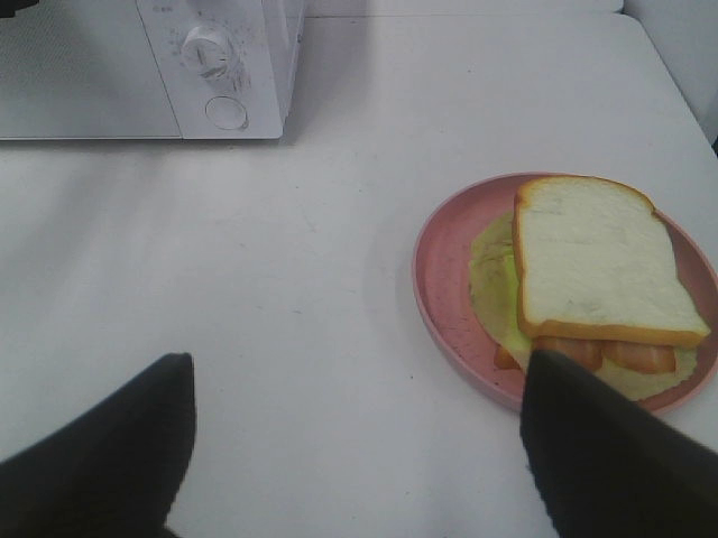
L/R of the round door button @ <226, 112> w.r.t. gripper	left
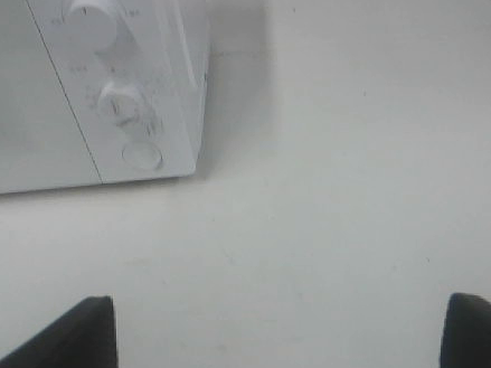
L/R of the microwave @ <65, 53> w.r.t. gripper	left
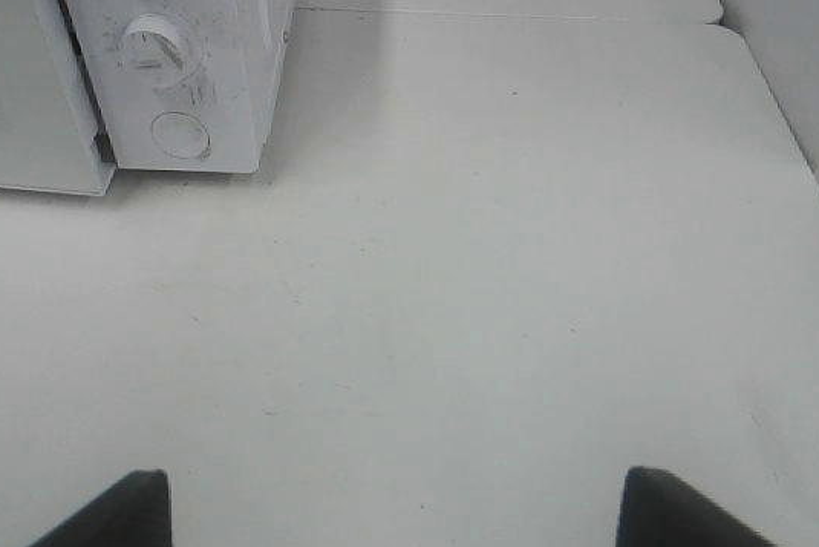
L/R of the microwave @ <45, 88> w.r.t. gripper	left
